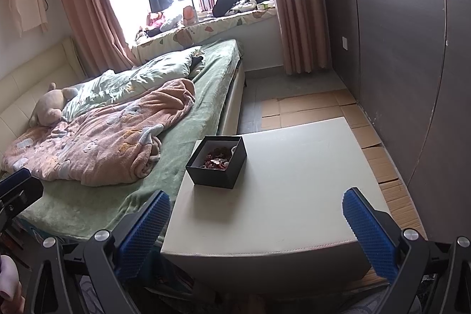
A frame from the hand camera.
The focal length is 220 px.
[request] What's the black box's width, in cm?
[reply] 12.8 cm.
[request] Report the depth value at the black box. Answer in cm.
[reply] 47.0 cm.
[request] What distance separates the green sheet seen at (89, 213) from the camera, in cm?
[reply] 46.7 cm.
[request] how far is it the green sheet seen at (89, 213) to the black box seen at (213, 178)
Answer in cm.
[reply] 42.4 cm.
